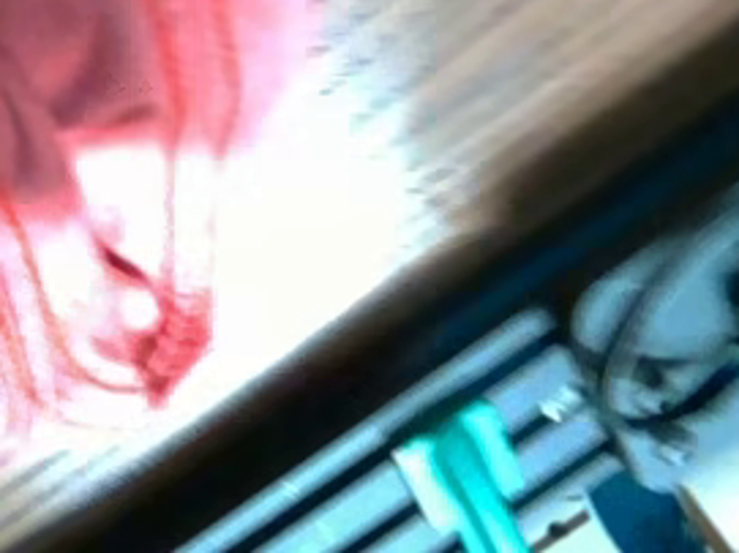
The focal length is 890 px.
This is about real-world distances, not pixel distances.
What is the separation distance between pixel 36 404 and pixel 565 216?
4.50 inches

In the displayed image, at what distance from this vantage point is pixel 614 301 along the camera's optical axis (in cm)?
17.3

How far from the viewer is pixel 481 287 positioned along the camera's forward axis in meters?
0.19

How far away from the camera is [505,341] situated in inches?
7.02

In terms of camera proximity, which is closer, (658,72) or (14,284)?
(14,284)

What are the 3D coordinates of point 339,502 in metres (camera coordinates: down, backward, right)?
(0.046, -0.180, -0.007)

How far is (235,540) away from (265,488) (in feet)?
0.04

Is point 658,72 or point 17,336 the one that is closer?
point 17,336

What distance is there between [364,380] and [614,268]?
53mm

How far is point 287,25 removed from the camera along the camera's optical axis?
150 millimetres

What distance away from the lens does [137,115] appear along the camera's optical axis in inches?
5.67

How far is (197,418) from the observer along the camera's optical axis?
0.593ft

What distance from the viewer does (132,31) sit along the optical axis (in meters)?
0.14

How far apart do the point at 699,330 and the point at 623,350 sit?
18mm

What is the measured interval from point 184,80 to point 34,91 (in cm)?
2.4

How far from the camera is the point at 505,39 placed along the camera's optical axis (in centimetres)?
16.9

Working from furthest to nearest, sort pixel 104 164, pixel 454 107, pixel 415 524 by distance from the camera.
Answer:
1. pixel 415 524
2. pixel 454 107
3. pixel 104 164

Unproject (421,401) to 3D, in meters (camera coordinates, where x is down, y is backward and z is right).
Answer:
(0.025, -0.176, 0.010)

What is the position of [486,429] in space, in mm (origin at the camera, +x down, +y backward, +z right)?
(30, -179, 23)

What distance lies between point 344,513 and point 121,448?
48 mm

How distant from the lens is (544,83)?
6.97 inches

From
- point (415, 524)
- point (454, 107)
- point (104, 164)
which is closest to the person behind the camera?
point (104, 164)

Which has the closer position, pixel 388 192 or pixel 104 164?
pixel 104 164
